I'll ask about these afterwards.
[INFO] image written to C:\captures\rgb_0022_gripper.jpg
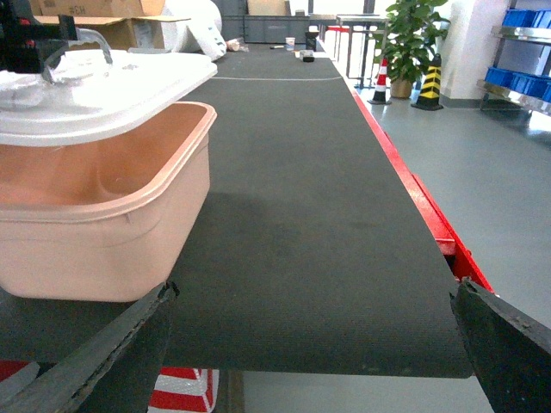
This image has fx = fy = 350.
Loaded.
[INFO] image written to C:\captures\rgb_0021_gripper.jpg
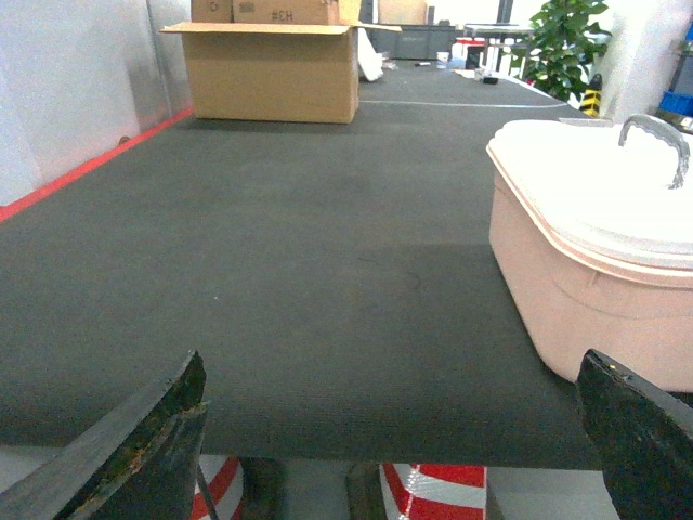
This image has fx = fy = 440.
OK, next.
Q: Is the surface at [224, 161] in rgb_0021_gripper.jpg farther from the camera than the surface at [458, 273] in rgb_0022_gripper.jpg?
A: yes
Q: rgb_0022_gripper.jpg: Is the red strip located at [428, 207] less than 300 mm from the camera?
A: no
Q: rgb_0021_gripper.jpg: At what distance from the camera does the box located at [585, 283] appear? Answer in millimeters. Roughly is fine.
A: ~315 mm
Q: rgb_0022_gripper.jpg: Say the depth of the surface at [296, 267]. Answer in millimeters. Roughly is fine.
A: ~447 mm
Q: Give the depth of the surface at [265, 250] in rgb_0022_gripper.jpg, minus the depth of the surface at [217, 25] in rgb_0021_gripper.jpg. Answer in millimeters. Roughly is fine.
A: -642 mm
